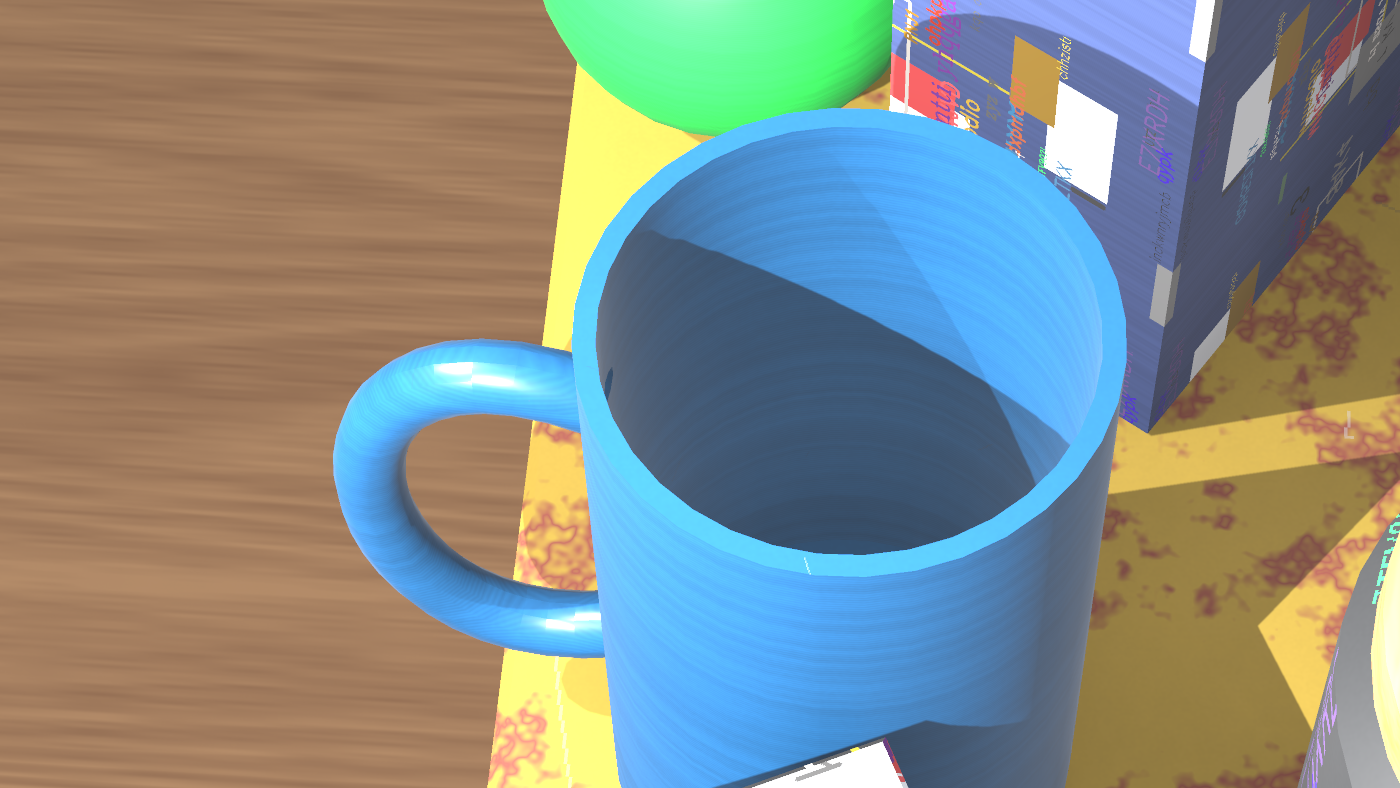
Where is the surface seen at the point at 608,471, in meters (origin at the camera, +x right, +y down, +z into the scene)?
(-0.011, 0.010, 0.443)

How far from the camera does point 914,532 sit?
1.809ft

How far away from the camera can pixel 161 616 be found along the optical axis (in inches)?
52.68

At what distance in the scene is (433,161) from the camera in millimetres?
1443

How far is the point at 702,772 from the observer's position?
491mm

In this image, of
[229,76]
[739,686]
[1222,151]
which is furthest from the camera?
[229,76]

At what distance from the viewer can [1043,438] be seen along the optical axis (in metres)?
0.499

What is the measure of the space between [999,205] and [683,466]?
7.6 cm

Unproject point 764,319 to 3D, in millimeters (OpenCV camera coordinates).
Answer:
(9, -10, 500)

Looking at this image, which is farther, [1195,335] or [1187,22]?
[1195,335]

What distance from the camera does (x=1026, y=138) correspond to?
1.738 feet

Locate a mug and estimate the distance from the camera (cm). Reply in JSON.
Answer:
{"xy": [809, 417], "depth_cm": 52.6}

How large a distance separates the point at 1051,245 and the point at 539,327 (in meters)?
0.945

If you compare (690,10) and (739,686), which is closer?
(739,686)

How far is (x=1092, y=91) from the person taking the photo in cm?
50.9

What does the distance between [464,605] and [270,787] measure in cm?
80.0

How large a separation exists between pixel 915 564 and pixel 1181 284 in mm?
123

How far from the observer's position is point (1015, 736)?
0.486m
